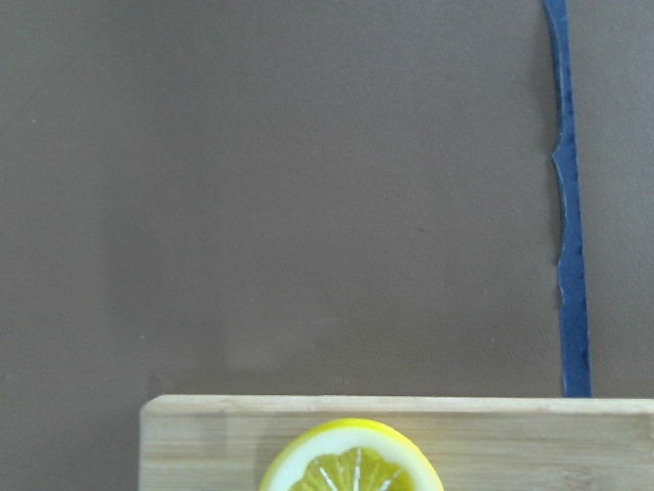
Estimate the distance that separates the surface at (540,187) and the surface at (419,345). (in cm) 7.7 cm.
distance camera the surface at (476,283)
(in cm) 18.4 cm.
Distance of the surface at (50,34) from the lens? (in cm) 20.8 cm.
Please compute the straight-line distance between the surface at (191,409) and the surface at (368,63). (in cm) 15.2 cm.
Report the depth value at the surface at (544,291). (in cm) 18.2 cm.
